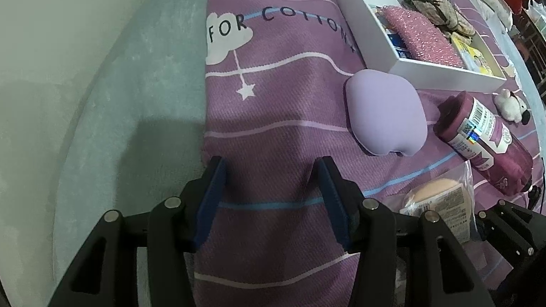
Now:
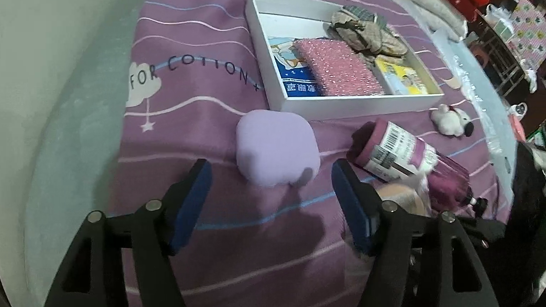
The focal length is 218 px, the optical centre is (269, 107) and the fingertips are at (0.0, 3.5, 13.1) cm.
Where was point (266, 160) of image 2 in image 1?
[383, 124]
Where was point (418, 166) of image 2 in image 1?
[498, 143]
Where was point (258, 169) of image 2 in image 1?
[376, 133]
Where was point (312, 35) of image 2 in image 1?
[390, 5]
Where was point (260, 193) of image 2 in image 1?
[375, 161]
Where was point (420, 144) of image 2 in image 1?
[499, 122]
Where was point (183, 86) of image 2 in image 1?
[285, 39]
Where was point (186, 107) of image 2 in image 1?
[295, 64]
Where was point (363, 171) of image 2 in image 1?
[448, 146]
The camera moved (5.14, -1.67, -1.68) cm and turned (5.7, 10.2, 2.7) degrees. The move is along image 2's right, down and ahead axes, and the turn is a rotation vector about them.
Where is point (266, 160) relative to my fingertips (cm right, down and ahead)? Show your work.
Same point in image 1: (383, 124)
Lens distortion: too large to triangulate
Estimated depth ≈ 14.2 cm
Right of the camera = (x − centre x) × depth / focal length = (266 − 269) × 14.2 / 218 = -0.2 cm
Down from the camera = (y − centre y) × depth / focal length = (160 − 107) × 14.2 / 218 = 3.5 cm
From the fingertips = (right, down, depth) − fingertips = (-0.2, 3.5, 14.2) − (0.0, 3.5, 13.1) = (-0.2, 0.0, 1.1) cm
Is that point where the fingertips would close? maybe
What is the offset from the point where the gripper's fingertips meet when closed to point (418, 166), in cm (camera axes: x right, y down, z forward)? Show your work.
Same point in image 1: (498, 143)
Lens distortion: too large to triangulate
Estimated depth ≈ 15.9 cm
Right of the camera ≈ 13.4 cm
Down from the camera ≈ 5.3 cm
From the fingertips = (right, down, depth) − fingertips = (13.4, 5.3, 15.9) − (0.0, 3.5, 13.1) = (13.4, 1.8, 2.8) cm
Is that point where the fingertips would close? no
